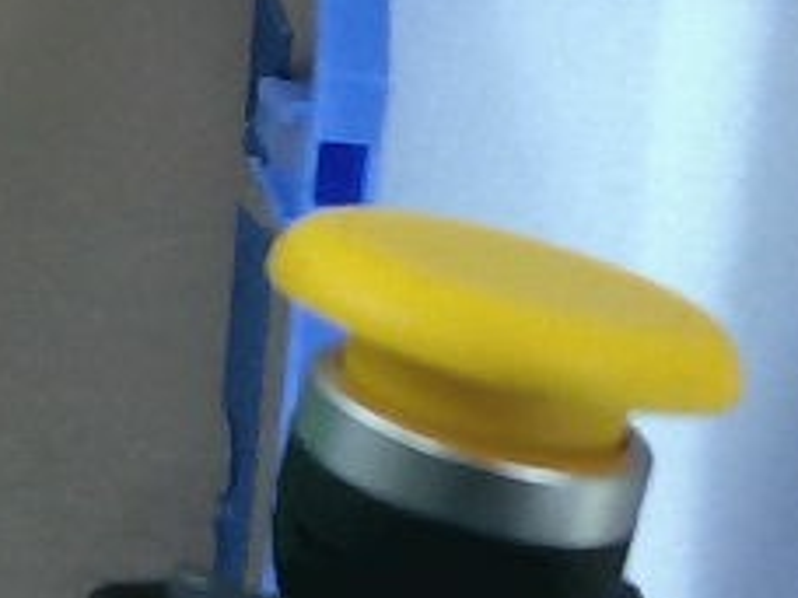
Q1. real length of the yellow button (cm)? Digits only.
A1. 4.1

